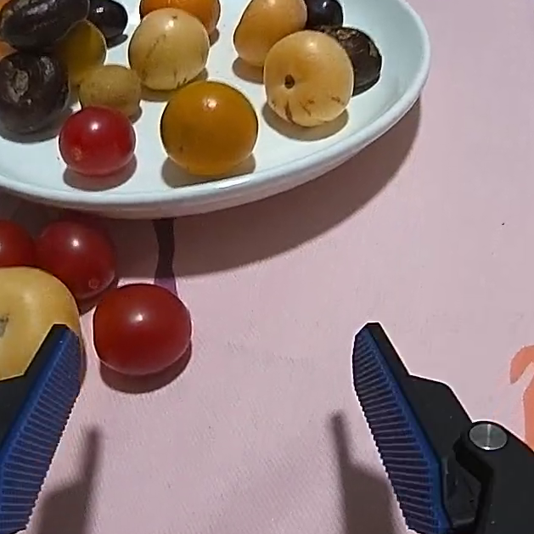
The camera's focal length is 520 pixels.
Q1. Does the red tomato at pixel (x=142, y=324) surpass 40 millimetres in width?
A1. no

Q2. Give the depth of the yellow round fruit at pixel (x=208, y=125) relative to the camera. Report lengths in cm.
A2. 19.1

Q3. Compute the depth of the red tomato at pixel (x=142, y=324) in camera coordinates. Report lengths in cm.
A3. 15.0

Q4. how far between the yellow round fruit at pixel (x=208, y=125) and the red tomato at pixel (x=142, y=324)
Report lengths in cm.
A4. 7.8

